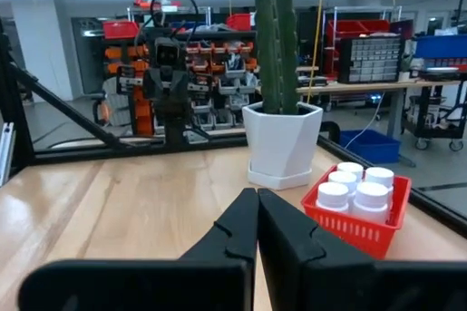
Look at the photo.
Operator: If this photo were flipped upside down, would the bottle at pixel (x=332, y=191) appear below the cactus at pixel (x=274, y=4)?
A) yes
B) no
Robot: B
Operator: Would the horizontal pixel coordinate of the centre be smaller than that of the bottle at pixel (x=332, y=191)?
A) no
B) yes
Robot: B
